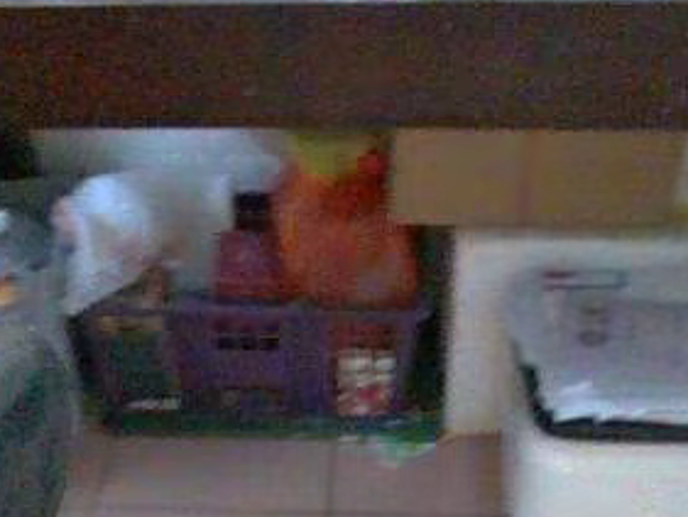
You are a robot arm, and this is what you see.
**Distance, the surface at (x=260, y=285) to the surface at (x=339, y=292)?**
9.1 centimetres

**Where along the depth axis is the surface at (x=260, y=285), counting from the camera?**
115.6 centimetres

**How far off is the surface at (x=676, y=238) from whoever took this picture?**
106.5 centimetres

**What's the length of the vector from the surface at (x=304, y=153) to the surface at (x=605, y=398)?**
42.7 centimetres

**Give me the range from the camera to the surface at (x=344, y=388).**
121.4 centimetres

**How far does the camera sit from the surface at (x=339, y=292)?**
115.4 centimetres

